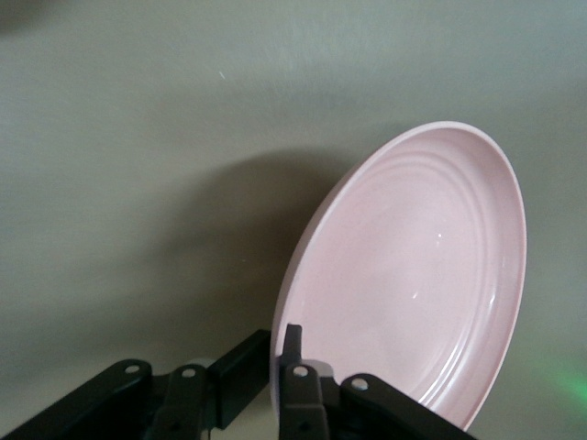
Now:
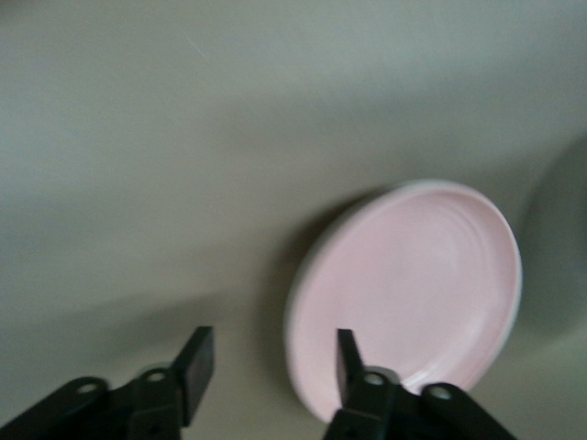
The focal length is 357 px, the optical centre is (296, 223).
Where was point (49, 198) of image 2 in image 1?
[71, 227]
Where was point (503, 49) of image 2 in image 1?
[488, 88]
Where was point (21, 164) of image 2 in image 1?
[45, 193]
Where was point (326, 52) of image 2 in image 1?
[340, 87]
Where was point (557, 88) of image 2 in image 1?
[528, 122]
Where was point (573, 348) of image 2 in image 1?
[534, 346]
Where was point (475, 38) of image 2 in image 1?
[465, 77]
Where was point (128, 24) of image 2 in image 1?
[159, 57]
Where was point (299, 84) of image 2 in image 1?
[314, 116]
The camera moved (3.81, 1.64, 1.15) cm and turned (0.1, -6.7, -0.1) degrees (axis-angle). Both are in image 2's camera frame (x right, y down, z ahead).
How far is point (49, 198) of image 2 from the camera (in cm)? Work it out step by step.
In image 1: (71, 227)
Lens distortion: small
With the camera's turn undone = (71, 227) rotated by (-0.1, 6.7, 0.1) degrees = (126, 227)
Disparity in x = 126 − 49 = 77 px
Pixels from centre = 126 − 296 = -170 px
Depth = (focal length × move right − pixels from centre × move ahead) ÷ disparity = (357 × 3.81 − (-170) × 1.15) ÷ 77 = (1360.17 − (-195.5)) ÷ 77 = 1555.67 ÷ 77 = 20.2 cm
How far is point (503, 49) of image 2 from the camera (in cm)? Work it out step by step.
In image 1: (488, 88)
Lens distortion: small
With the camera's turn undone = (488, 88) rotated by (-0.1, 6.7, 0.1) degrees = (546, 79)
Disparity in x = 546 − 503 = 43 px
Pixels from centre = 546 − 296 = 250 px
Depth = (focal length × move right − pixels from centre × move ahead) ÷ disparity = (357 × 3.81 − 250 × 1.15) ÷ 43 = (1360.17 − 287.5) ÷ 43 = 1072.67 ÷ 43 = 24.9 cm
